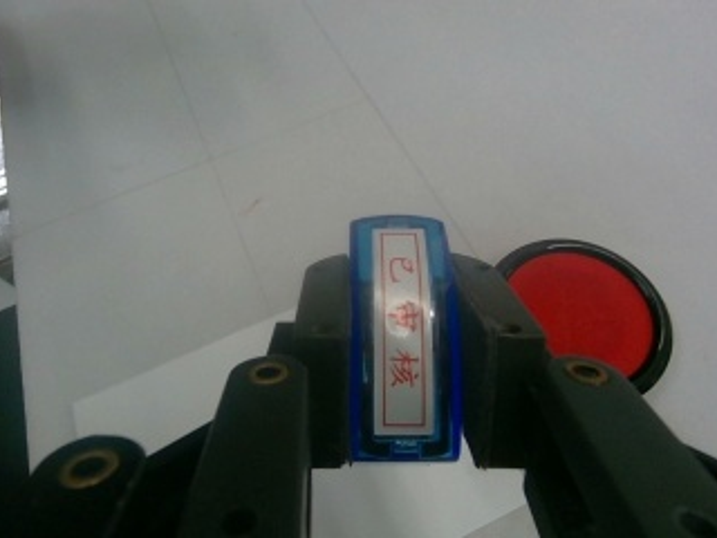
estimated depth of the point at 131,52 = 304 millimeters
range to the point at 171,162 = 257 millimeters
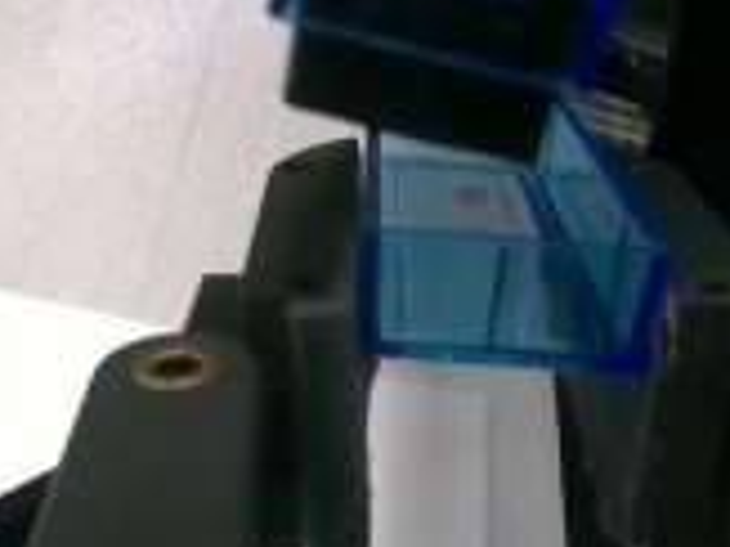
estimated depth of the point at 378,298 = 92 millimeters
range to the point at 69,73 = 283 millimeters
